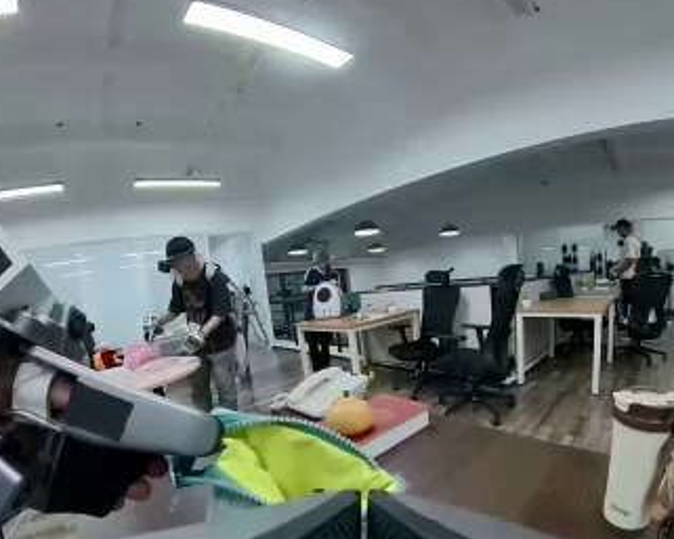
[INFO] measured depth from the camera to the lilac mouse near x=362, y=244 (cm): not in the image
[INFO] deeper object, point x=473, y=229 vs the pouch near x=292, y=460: point x=473, y=229
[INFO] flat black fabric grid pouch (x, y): no flat black fabric grid pouch in this image
